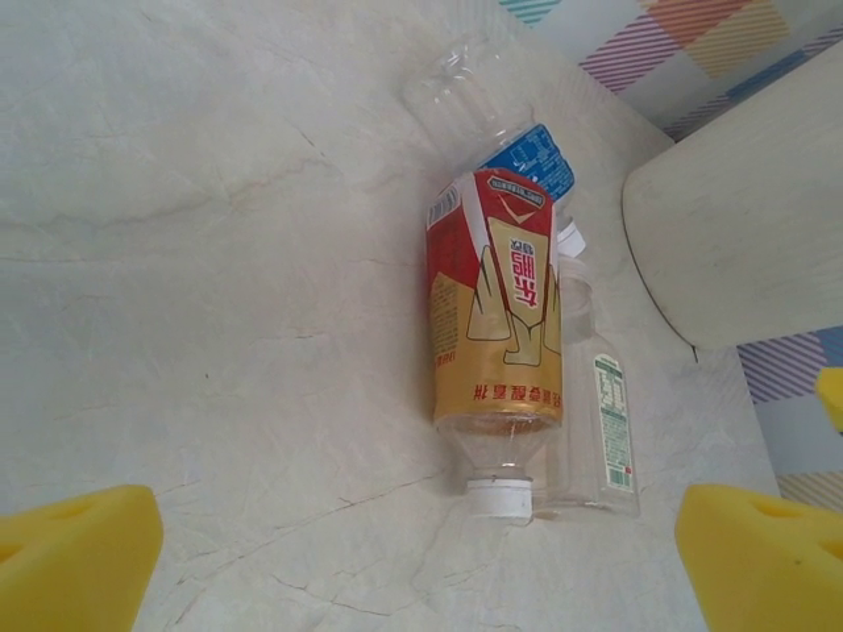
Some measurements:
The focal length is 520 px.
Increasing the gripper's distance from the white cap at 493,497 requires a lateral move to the left.
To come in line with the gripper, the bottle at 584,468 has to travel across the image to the left.
